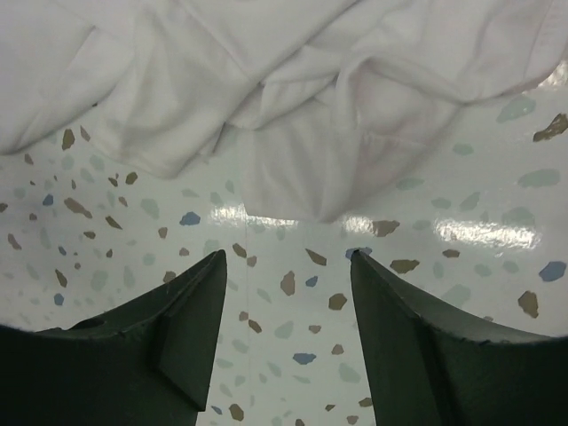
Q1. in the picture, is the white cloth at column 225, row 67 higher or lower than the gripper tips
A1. Higher

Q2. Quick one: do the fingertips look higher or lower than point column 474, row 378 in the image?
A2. Higher

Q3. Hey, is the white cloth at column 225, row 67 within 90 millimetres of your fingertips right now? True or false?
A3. False

